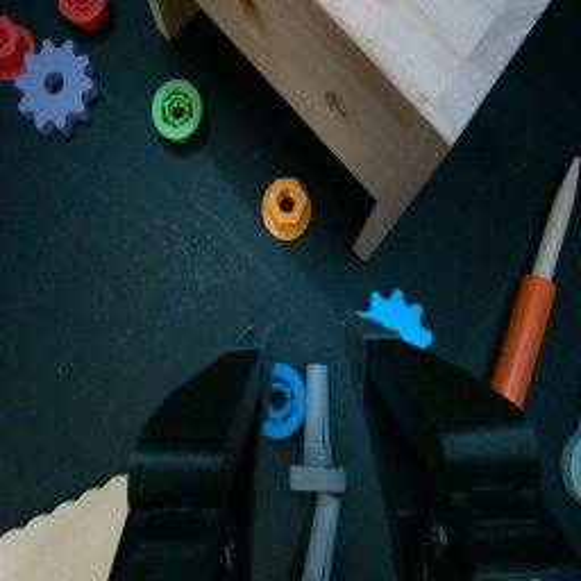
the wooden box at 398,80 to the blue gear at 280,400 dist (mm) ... 161
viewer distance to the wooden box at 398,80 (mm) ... 128
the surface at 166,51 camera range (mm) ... 268
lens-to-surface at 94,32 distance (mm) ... 268
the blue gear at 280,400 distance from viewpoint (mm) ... 235
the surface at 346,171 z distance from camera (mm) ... 259
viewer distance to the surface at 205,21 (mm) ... 272
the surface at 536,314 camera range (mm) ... 230
